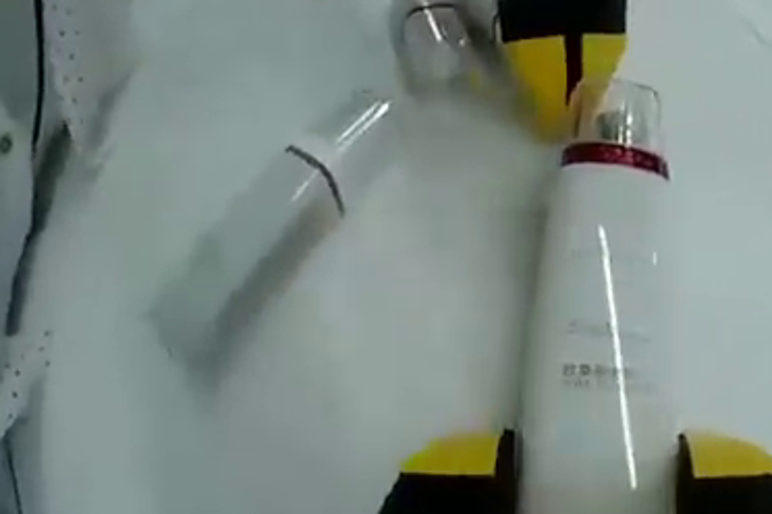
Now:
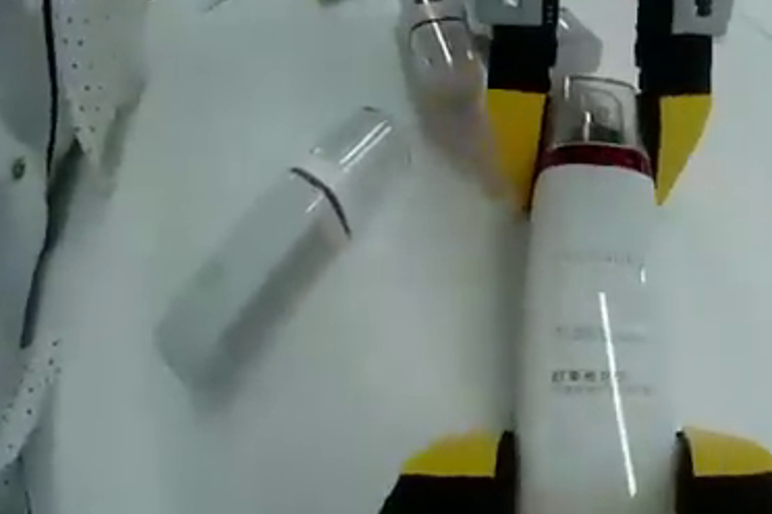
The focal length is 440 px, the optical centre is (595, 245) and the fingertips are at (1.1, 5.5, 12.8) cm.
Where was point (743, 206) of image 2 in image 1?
[726, 194]
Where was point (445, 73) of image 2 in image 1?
[439, 58]
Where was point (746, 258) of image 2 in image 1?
[729, 244]
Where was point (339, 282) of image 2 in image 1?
[333, 260]
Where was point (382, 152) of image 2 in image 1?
[378, 132]
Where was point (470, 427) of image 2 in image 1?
[469, 420]
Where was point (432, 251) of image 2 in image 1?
[427, 230]
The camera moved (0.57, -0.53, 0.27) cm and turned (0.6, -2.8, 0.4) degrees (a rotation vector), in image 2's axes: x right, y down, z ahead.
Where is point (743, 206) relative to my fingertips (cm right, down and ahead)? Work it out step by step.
Same point in image 1: (726, 194)
Lens distortion: too large to triangulate
Depth by eye ≈ 19.4 cm
Right of the camera ≈ 6.9 cm
Down from the camera ≈ -1.8 cm
From the fingertips = (right, down, depth) - fingertips = (6.9, -1.8, 19.4) - (1.1, 5.5, 12.8) = (5.8, -7.3, 6.6) cm
Would closing now pinch that exact spot? no
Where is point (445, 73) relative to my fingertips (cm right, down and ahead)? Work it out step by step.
Same point in image 1: (439, 58)
Lens distortion: too large to triangulate
Depth by eye ≈ 18.7 cm
Right of the camera ≈ -7.1 cm
Down from the camera ≈ -8.1 cm
From the fingertips = (right, down, depth) - fingertips = (-7.1, -8.1, 18.7) - (1.1, 5.5, 12.8) = (-8.2, -13.6, 5.9) cm
Would closing now pinch that exact spot? no
